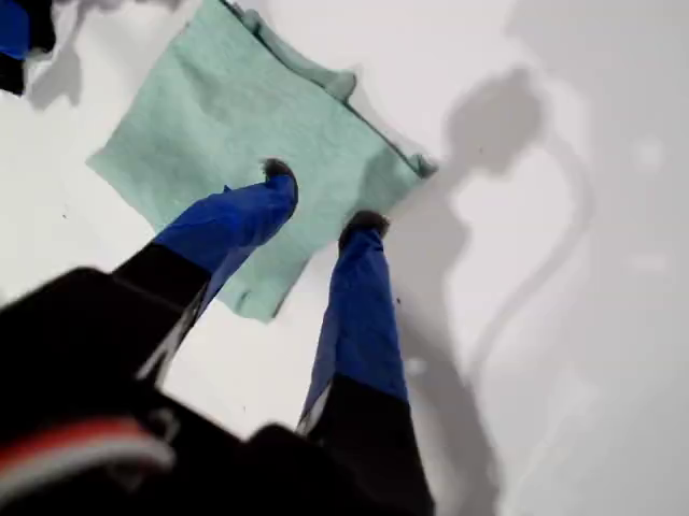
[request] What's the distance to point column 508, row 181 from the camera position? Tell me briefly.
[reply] Approximately 11.6 in.
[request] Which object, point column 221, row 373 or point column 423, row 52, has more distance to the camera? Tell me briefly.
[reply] Point column 221, row 373, I'd say.
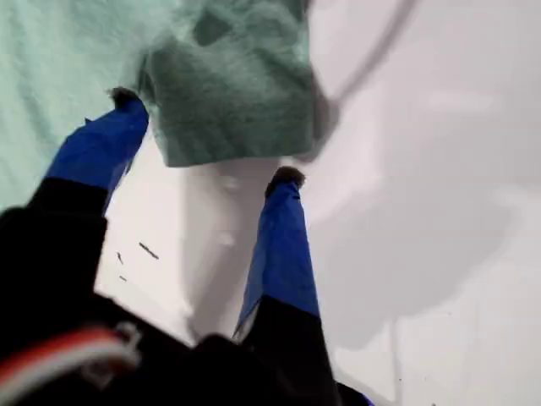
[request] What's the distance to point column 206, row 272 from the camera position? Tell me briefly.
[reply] Approximately 10.9 in.
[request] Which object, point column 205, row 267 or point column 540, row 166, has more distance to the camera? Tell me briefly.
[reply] Point column 205, row 267, I'd say.
